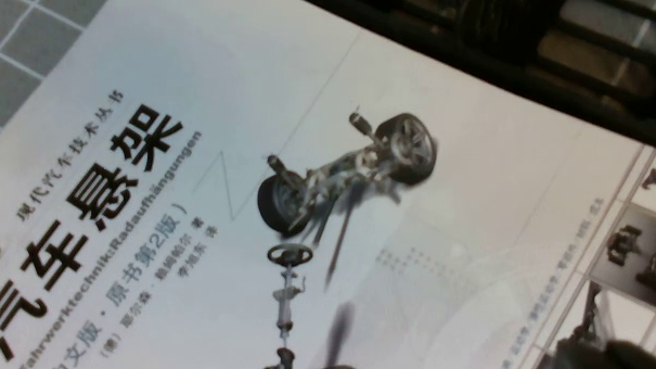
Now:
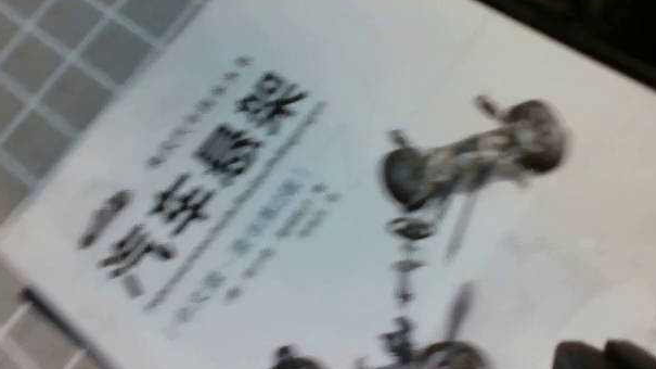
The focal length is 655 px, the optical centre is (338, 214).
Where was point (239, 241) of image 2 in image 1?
[115, 287]
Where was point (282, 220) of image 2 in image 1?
[160, 260]
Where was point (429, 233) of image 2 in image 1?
[308, 258]
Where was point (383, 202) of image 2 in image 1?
[262, 230]
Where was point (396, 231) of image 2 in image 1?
[275, 259]
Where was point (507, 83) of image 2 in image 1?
[377, 98]
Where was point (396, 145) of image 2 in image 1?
[274, 171]
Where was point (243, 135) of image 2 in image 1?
[118, 174]
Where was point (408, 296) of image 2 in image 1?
[290, 325]
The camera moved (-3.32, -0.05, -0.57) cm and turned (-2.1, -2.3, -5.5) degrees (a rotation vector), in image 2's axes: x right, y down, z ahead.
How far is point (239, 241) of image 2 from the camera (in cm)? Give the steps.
In image 1: (115, 287)
Lens distortion: small
Without the rotation = (115, 287) rotated by (2.1, 2.3, 5.5) degrees = (140, 242)
Parallax in x = 140 - 239 = -99 px
Pixels from centre = 140 - 338 = -198 px
Depth = (focal length * move right - pixels from centre * move ahead) / parallax = (655 * (-3.32) - (-198) * (-0.57)) / (-99) = (-2174.6 - 112.86) / (-99) = -2287.46 / (-99) = 23.1 cm
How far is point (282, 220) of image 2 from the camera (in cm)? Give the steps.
In image 1: (160, 260)
Lens distortion: small
Without the rotation = (160, 260) rotated by (2.1, 2.3, 5.5) degrees = (186, 220)
Parallax in x = 186 - 282 = -96 px
Pixels from centre = 186 - 338 = -152 px
Depth = (focal length * move right - pixels from centre * move ahead) / parallax = (655 * (-3.32) - (-152) * (-0.57)) / (-96) = (-2174.6 - 86.64) / (-96) = -2261.24 / (-96) = 23.6 cm
